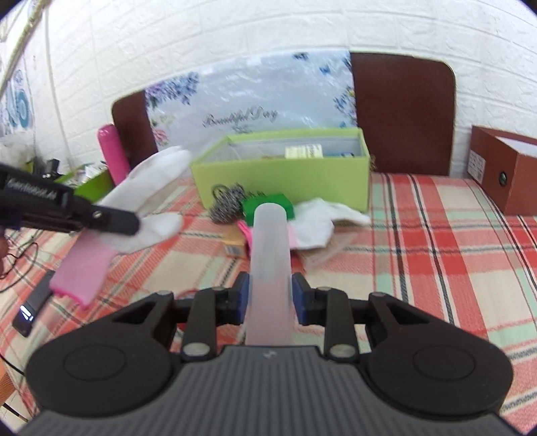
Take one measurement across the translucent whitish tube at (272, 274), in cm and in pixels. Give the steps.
Actual size ≈ 2.2 cm
Opposite edges: (250, 274), (290, 274)
Apparent size = 290 - 250 = 40 px
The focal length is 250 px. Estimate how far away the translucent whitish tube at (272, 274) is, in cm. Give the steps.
Depth = focal length * actual size / apparent size = 250 * 2.2 / 40 = 13.8 cm
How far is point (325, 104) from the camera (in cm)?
43.5
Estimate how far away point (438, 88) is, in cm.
34.7
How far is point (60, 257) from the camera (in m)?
0.375
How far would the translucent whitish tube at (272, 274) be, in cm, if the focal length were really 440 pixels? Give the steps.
Depth = focal length * actual size / apparent size = 440 * 2.2 / 40 = 24.2 cm
